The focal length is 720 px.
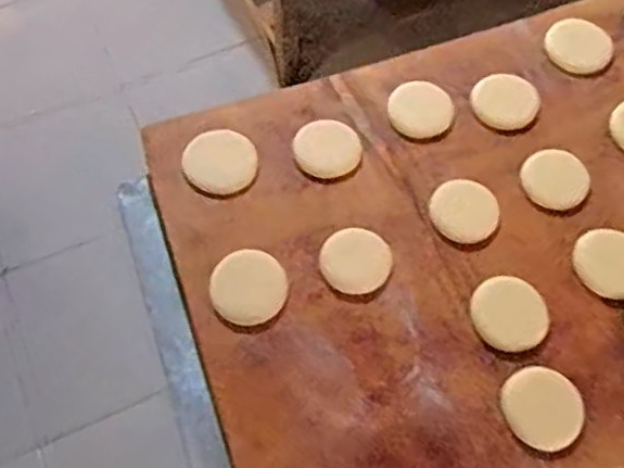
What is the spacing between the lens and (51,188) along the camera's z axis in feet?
5.658

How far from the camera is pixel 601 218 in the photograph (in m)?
0.658

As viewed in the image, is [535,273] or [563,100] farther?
[563,100]

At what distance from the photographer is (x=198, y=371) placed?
617mm

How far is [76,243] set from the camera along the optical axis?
1.705m

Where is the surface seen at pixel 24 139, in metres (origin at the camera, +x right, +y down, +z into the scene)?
(-0.695, -0.229, 1.746)

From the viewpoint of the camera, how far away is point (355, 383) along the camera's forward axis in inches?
23.22

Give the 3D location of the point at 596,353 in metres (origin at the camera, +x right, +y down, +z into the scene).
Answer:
(0.240, 0.100, 0.610)

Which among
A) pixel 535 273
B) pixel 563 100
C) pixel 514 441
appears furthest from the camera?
pixel 563 100

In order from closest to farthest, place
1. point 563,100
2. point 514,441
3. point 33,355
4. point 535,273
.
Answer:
point 514,441 → point 535,273 → point 563,100 → point 33,355

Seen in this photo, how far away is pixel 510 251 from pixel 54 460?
1.196 meters

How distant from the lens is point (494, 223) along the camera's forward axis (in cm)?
65.5

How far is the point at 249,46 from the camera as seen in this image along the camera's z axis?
1934 mm

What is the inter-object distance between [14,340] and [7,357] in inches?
1.57

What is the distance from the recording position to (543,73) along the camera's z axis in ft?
2.412

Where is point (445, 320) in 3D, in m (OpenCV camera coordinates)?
(0.114, 0.074, 0.618)

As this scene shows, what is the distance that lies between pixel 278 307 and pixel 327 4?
1447 mm

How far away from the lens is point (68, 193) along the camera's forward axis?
1724mm

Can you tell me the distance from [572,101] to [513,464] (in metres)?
0.360

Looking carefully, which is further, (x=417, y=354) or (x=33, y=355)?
(x=33, y=355)

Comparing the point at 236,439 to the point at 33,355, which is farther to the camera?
the point at 33,355

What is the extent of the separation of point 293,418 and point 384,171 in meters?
0.240

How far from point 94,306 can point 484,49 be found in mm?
1162
